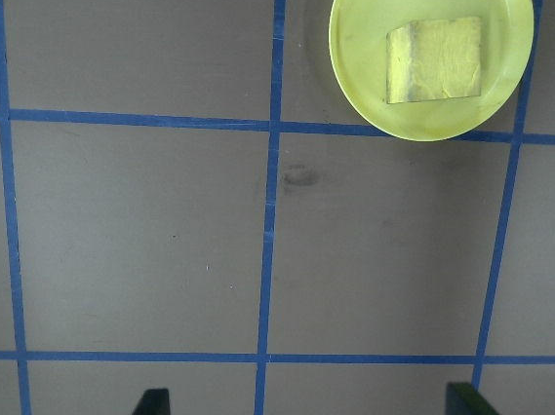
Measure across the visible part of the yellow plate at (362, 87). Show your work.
True size ≈ 17.7 cm
Edges: (333, 67), (526, 67)
Size in the image = 526 - 333 = 193 px
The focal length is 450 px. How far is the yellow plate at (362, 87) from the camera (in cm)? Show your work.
Depth = focal length × true size / size in the image = 450 × 17.7 / 193 = 41.3 cm
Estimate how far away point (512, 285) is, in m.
0.48
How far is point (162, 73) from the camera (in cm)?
40.5
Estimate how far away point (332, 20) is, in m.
0.39
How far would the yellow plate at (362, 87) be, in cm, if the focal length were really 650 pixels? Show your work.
Depth = focal length × true size / size in the image = 650 × 17.7 / 193 = 59.6 cm
